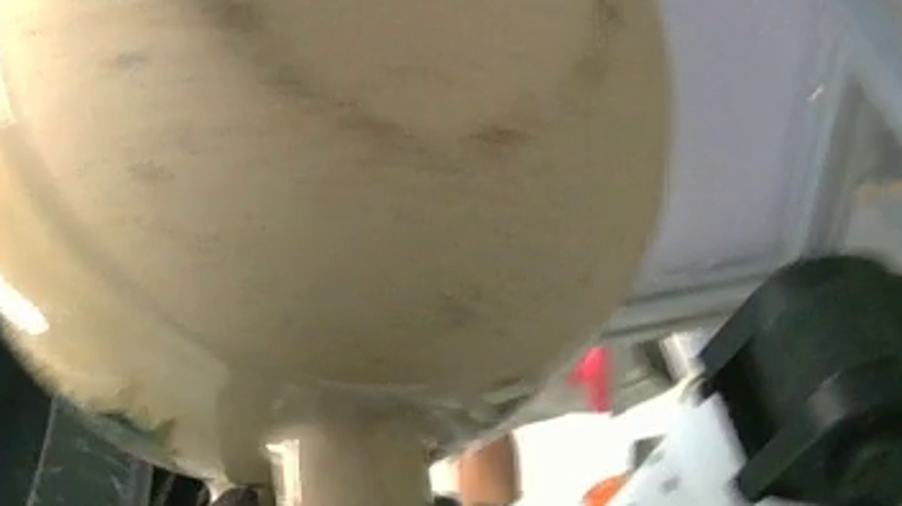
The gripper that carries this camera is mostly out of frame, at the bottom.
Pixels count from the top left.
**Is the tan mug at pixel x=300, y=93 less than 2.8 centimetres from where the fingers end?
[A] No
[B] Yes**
A

